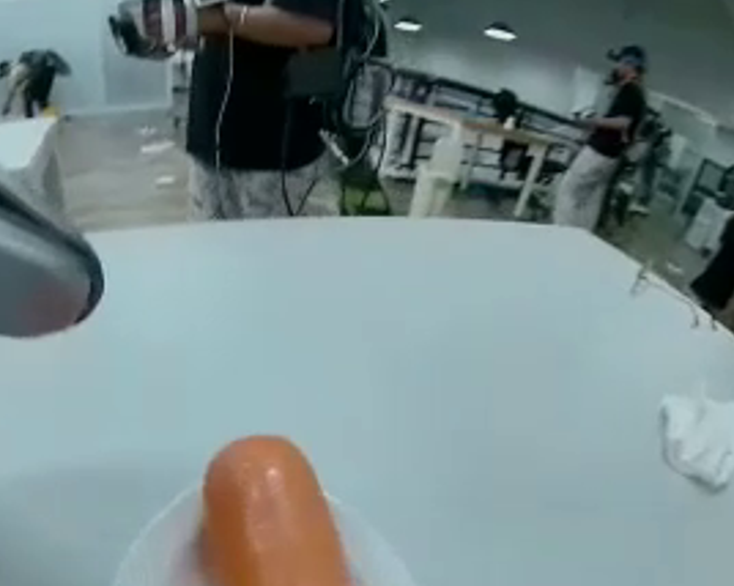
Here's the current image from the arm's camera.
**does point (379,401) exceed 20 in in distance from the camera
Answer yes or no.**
No

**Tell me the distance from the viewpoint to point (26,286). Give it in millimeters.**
Around 79 mm

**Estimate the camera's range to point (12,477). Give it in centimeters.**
Around 14.6 cm

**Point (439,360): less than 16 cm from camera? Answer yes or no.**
No

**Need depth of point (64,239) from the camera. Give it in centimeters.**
Around 9.3 cm

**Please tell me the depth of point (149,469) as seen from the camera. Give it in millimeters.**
Around 175 mm

